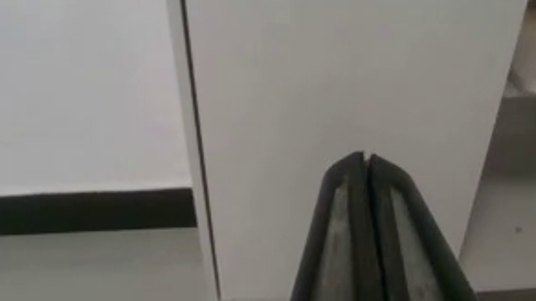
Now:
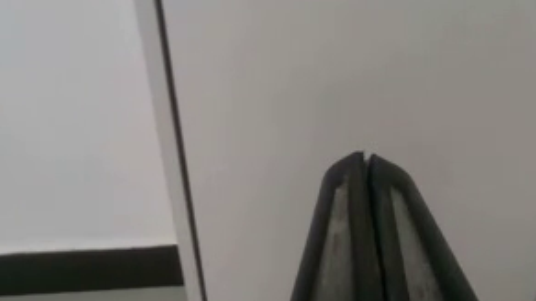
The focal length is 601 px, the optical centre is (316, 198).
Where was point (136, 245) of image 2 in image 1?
[147, 187]
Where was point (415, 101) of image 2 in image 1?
[367, 20]
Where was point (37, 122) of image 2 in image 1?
[65, 72]
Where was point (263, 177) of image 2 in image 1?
[255, 79]
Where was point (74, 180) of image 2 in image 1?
[94, 126]
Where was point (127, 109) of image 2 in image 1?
[141, 61]
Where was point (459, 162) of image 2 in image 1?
[404, 71]
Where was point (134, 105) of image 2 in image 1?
[148, 58]
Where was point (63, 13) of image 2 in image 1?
out of view
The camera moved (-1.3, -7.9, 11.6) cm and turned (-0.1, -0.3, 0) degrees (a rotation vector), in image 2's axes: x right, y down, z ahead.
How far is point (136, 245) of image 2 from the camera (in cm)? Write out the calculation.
Match in image 1: (147, 187)
Lens distortion: small
Corrected for the turn = (147, 187) rotated by (0.1, 0.3, 0) degrees = (150, 186)
Parallax in y = 186 - 245 = -59 px
Pixels from centre = 186 - 198 = -12 px
Depth = (focal length * move down - pixels from centre * move ahead) / parallax = (601 * (-7.9) - (-12) * 11.6) / (-59) = (-4747.9 - (-139.2)) / (-59) = -4608.7 / (-59) = 78.1 cm
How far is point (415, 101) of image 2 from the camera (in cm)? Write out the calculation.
Match in image 1: (367, 20)
Lens distortion: small
Corrected for the turn = (367, 20) rotated by (0.1, 0.3, 0) degrees = (370, 19)
Parallax in y = 19 - 101 = -82 px
Pixels from centre = 19 - 198 = -179 px
Depth = (focal length * move down - pixels from centre * move ahead) / parallax = (601 * (-7.9) - (-179) * 11.6) / (-82) = (-4747.9 - (-2076.4)) / (-82) = -2671.5 / (-82) = 32.6 cm
